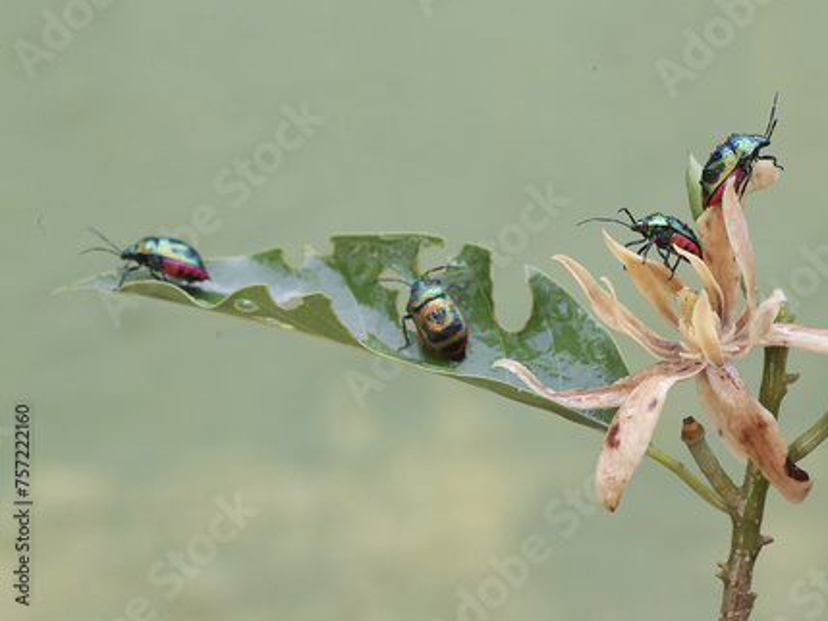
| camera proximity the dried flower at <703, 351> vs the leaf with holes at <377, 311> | dried flower |
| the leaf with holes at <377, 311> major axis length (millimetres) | 99 |
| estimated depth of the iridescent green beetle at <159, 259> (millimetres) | 303 |
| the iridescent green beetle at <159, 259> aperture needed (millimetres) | 8 |
